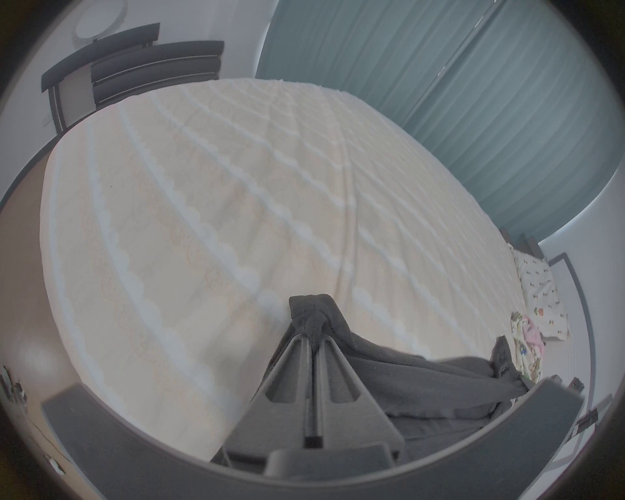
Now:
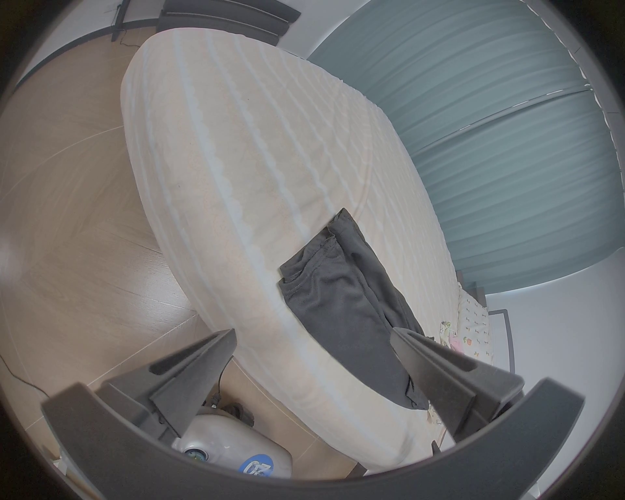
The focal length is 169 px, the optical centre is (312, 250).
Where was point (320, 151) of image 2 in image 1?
[238, 197]
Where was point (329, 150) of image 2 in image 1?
[261, 183]
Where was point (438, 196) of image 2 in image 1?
[449, 156]
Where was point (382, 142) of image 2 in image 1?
[360, 124]
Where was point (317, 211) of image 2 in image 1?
[242, 346]
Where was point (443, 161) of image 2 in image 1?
[438, 116]
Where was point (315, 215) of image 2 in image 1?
[242, 357]
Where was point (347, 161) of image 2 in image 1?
[302, 182]
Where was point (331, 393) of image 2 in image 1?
out of view
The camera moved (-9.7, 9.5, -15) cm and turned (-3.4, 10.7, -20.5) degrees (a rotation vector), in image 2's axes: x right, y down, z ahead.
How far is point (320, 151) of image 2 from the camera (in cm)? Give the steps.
Match in image 1: (238, 197)
Lens distortion: too large to triangulate
Depth by eye: about 29.9 cm
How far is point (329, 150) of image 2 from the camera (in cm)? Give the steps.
Match in image 1: (261, 183)
Lens distortion: too large to triangulate
Depth by eye: about 32.2 cm
